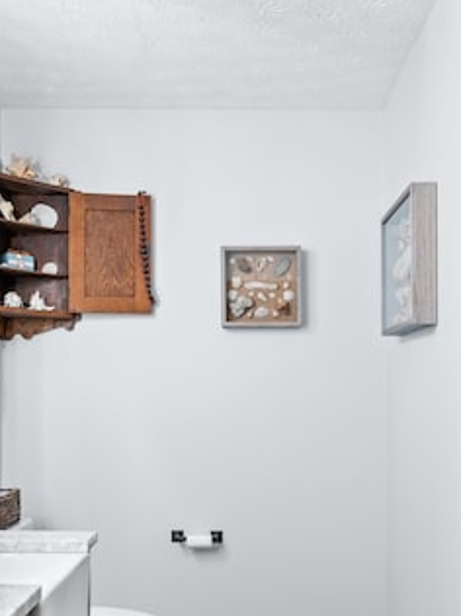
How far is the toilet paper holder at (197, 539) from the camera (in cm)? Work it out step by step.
Edge pixels: (170, 539), (223, 539)
Real span ≈ 21.9 cm
Span in the image = 223 - 170 = 53 px
Focal length ≈ 790 px
Depth = focal length · real span / span in the image = 790 · 21.9 / 53 = 326.4 cm
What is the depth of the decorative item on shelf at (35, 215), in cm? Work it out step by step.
Edge pixels: (20, 214), (58, 223)
Real span ≈ 15.8 cm
Span in the image = √((58 - 20)² + (223 - 214)²) = 39 px
Depth = focal length · real span / span in the image = 790 · 15.8 / 39 = 320.1 cm
